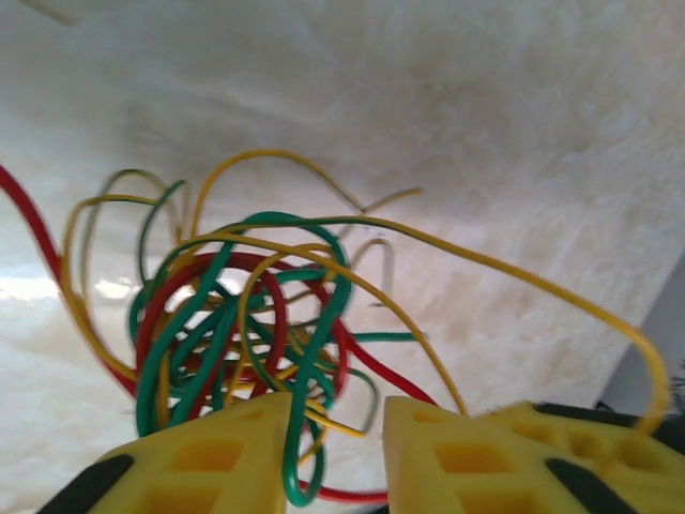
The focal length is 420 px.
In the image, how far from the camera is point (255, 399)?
0.284 feet

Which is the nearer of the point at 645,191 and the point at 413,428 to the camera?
the point at 413,428

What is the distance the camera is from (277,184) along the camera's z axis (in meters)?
0.166

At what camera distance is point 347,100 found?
0.545 ft

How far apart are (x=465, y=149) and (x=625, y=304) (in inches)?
13.08

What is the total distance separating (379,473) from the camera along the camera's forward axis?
0.307 metres

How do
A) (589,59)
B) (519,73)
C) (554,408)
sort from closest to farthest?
(554,408), (519,73), (589,59)

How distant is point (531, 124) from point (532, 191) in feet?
0.145

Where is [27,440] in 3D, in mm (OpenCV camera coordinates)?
(-116, 68, 156)

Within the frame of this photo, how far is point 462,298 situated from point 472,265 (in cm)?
2.4

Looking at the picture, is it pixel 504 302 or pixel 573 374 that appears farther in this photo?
pixel 573 374

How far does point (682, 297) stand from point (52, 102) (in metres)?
0.650

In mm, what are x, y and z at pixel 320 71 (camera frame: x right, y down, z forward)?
(-6, -70, 155)

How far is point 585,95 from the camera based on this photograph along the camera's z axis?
0.804 feet

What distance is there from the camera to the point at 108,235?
14.1 centimetres

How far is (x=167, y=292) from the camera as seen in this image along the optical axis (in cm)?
10.3

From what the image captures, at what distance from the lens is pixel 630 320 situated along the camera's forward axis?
45.6 cm

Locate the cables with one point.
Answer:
(257, 321)
